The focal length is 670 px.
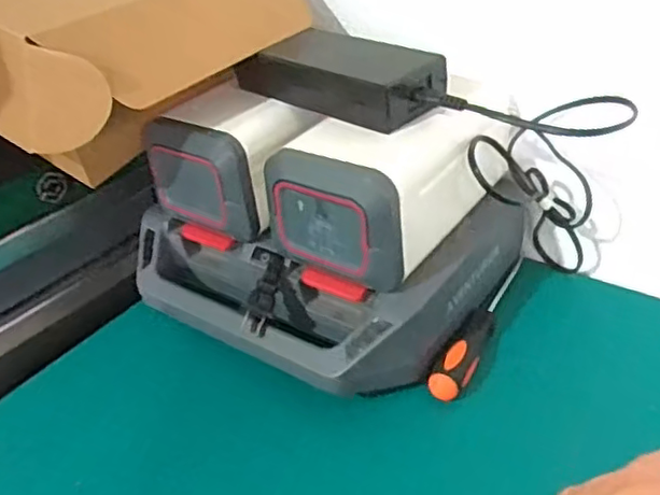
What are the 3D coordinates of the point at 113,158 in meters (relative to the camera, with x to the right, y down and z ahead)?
(-0.177, -0.073, 0.550)

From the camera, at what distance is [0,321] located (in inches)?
24.67

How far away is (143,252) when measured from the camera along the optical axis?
0.596 metres

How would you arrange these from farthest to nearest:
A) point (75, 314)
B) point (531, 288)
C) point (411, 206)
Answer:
point (75, 314), point (531, 288), point (411, 206)

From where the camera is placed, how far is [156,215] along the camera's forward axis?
23.81 inches

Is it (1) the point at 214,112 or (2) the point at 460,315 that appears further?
(1) the point at 214,112

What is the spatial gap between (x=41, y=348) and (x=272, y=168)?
333 mm

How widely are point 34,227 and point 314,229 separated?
29.4 cm

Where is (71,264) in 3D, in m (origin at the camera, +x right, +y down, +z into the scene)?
(-0.255, 0.016, 0.662)

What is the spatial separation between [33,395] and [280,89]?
1.078 ft

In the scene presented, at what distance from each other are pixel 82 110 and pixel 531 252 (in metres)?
0.401

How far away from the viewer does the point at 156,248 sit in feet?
1.955

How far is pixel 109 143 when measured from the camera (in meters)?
0.541

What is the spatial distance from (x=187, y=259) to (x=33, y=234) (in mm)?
148

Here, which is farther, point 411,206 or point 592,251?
point 592,251

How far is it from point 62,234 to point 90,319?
0.288 ft

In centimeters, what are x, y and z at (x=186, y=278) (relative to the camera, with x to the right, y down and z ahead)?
(-12.8, 2.7, 59.9)

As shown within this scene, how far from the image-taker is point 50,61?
50.4cm

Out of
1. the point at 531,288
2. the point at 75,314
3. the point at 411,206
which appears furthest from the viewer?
the point at 75,314

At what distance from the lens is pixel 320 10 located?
0.629m

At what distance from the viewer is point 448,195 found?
0.507 metres

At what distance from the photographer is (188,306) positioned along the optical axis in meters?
0.593
